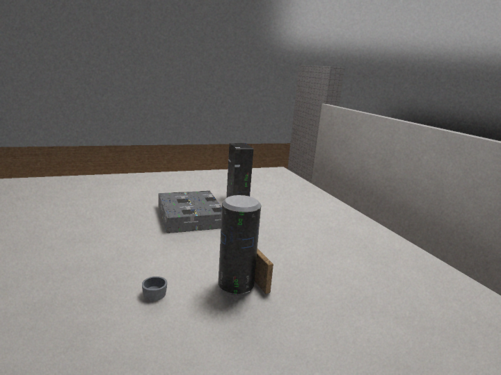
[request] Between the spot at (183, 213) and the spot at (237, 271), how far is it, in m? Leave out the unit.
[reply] 0.23
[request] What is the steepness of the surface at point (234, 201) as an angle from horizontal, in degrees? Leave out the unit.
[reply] 0
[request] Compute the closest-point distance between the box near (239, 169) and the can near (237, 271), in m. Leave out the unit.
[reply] 0.28
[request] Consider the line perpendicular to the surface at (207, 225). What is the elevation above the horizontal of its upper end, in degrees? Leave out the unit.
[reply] 0
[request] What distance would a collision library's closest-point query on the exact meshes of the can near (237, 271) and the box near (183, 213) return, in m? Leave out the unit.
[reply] 0.16
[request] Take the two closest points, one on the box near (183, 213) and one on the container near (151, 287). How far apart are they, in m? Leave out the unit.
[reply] 0.17
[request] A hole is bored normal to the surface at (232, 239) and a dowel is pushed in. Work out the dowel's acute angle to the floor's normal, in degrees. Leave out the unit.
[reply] 90
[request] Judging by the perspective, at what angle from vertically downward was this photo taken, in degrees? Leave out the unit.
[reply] 71
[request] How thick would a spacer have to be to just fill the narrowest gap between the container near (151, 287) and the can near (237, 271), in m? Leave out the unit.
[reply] 0.07
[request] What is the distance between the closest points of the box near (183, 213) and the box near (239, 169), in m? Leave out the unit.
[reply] 0.04
